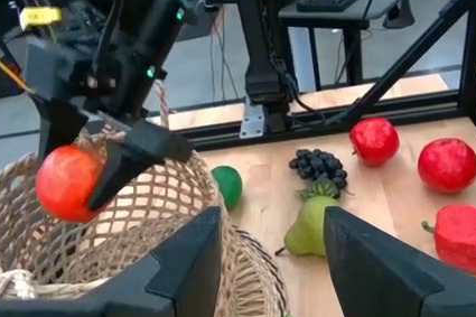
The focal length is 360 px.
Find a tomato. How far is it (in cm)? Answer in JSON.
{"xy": [448, 162], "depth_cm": 52.4}
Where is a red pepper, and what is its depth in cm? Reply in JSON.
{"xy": [470, 234], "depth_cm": 42.3}
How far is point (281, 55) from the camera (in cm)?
68.3
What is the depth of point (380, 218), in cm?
54.2
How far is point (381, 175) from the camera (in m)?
0.613
